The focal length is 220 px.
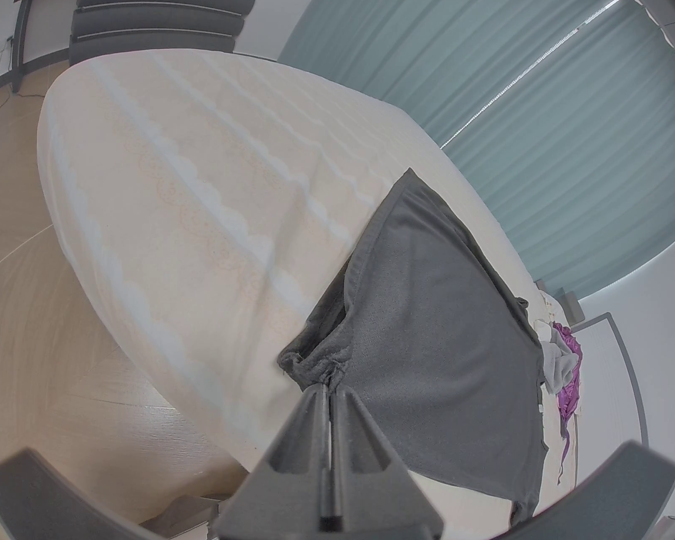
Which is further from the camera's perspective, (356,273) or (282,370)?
(356,273)

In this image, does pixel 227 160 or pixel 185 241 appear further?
pixel 227 160

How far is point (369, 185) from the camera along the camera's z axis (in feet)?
0.87

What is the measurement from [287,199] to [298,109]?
0.21m

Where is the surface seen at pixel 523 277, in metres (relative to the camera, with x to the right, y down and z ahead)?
(0.878, 0.027, 0.840)

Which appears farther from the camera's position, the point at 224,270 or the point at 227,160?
the point at 227,160

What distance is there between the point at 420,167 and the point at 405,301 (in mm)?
440

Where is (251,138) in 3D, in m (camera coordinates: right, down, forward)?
(-0.082, -0.127, 0.183)

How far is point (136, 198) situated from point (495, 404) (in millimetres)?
400

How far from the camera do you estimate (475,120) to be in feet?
3.82

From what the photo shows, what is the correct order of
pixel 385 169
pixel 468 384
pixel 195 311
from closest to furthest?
pixel 195 311 → pixel 468 384 → pixel 385 169

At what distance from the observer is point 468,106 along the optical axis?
3.723ft

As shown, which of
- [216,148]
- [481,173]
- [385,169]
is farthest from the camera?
[481,173]

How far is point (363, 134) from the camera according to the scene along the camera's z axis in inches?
14.72

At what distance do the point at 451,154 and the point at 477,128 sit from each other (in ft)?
0.86

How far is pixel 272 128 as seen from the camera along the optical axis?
212 millimetres

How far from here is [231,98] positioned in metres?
0.20

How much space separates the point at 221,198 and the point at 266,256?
0.172 feet

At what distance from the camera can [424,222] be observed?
0.29 meters

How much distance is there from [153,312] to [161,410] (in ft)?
1.43

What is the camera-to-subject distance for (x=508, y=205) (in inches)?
52.64

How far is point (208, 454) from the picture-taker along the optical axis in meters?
0.32

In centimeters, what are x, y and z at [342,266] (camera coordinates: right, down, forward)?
(0.4, -0.3, 17.1)
